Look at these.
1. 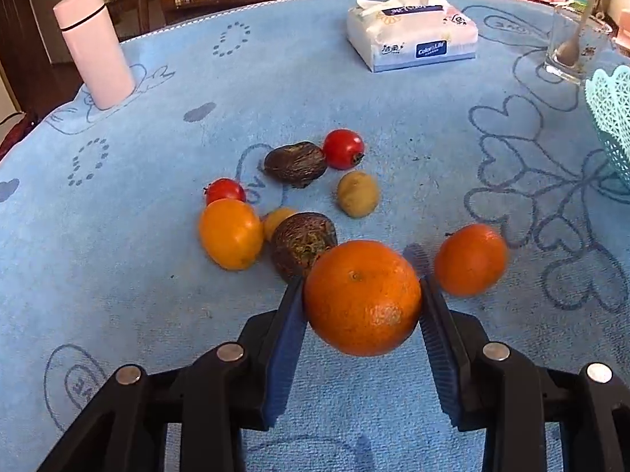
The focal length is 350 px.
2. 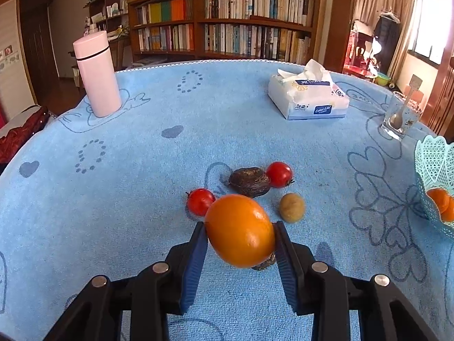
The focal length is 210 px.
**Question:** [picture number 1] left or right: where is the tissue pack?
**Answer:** Right.

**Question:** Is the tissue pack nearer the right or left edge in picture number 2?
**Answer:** Right.

